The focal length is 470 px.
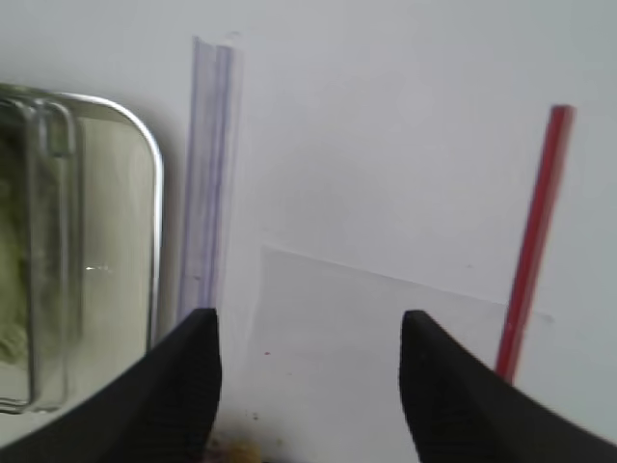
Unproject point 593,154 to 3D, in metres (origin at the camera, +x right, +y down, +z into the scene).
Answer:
(0.140, -0.031, 0.235)

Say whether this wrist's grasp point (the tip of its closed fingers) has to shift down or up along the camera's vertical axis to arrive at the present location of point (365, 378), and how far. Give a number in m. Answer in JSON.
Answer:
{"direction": "down", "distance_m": 0.056}

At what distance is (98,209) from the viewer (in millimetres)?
238

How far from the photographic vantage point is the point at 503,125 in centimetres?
23.3

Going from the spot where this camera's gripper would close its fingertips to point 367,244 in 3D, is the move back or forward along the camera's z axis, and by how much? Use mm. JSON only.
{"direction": "forward", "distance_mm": 126}

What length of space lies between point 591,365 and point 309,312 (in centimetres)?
15.6

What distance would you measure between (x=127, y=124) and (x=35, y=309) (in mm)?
94

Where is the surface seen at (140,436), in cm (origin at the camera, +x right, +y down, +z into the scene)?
(-2.5, 3.2, 6.9)

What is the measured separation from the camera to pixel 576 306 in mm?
251

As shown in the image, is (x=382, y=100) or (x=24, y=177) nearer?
(x=24, y=177)

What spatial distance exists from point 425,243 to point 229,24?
0.145 m

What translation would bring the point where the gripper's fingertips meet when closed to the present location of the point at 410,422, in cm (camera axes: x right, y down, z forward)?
(2.3, 1.4, -1.0)

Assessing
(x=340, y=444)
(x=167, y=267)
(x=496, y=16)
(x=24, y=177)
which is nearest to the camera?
(x=24, y=177)

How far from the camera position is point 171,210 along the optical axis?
0.789 ft

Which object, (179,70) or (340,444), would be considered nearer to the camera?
(179,70)

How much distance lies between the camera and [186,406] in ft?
0.304

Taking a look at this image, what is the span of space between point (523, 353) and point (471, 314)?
0.036 m

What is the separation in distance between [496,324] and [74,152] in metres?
0.232

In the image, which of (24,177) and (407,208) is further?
(407,208)

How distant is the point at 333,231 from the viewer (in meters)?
0.244

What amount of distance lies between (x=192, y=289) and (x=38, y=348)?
75mm

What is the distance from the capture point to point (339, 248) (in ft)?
0.805

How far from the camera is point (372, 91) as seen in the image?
230 millimetres

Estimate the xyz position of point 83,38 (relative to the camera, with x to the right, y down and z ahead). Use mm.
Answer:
(-108, -85, 226)

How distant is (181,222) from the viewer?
24.2 centimetres

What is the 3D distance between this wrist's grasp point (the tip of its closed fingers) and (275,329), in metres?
0.140

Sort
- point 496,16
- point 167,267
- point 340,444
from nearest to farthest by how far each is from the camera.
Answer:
point 496,16 → point 167,267 → point 340,444
